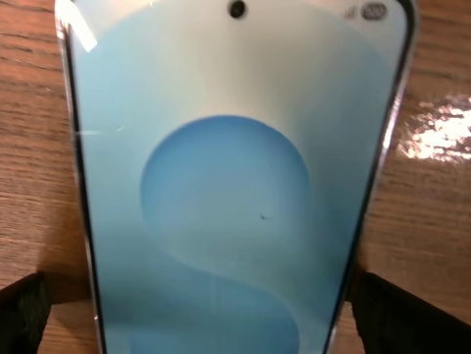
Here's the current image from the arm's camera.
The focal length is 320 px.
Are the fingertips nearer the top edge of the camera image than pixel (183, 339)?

yes

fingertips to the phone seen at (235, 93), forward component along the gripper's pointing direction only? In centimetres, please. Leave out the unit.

0.5

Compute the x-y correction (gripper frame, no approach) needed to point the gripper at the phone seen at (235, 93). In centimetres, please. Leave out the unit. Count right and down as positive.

(0.8, -5.7)

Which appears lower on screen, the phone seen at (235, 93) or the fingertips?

the fingertips

